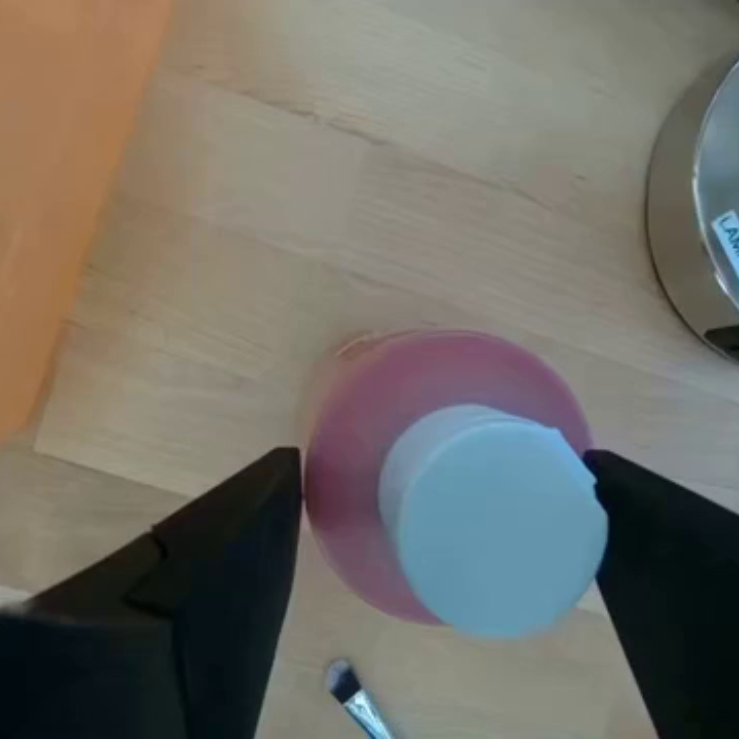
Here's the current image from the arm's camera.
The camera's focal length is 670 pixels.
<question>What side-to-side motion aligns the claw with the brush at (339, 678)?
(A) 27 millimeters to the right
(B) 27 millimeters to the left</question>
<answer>B</answer>
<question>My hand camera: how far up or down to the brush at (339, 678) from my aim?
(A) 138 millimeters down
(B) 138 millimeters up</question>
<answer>A</answer>
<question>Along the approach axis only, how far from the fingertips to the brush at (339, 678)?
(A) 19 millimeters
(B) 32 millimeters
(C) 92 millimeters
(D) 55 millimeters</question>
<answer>C</answer>
